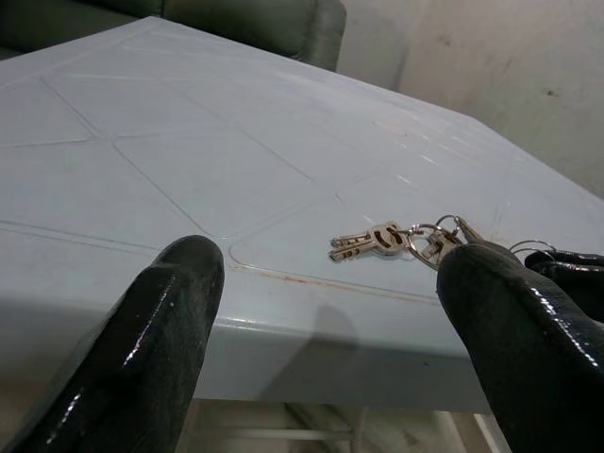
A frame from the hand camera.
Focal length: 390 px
<question>Please determine how far apart the keys @ x=396, y=241 and the spot at pixel x=481, y=330 are. In centimetres, please. Digits only.</question>
<answer>15.2</answer>
<question>Let me know the depth of the keys @ x=396, y=241. In centimetres, please. Digits only.</question>
<answer>23.4</answer>
<question>Depth to the spot at pixel x=94, y=260, please. In centimetres, please. Digits only.</question>
<answer>14.9</answer>
<question>Which one is deeper in the image, the spot at pixel x=407, y=151 or the spot at pixel x=161, y=370?</question>
<answer>spot at pixel x=407, y=151</answer>
<question>Of the spot at pixel x=298, y=327 and the spot at pixel x=300, y=143, is the latter farther from the camera?</question>
<answer>Yes</answer>
